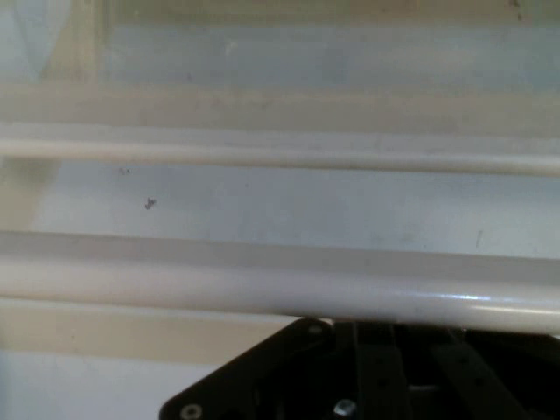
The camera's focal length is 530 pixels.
How far into the scene is the spot at pixel (x=20, y=333), counting from the camera? A rough figure will do. Don't use digits.
twenty-nine centimetres
Is the spot at pixel (x=45, y=164) farther from the camera than the spot at pixel (x=547, y=243)? (Y/N)
Y
Quick one: depth of the spot at pixel (x=359, y=95)? A rough figure will do. Don't use digits.
thirty-two centimetres
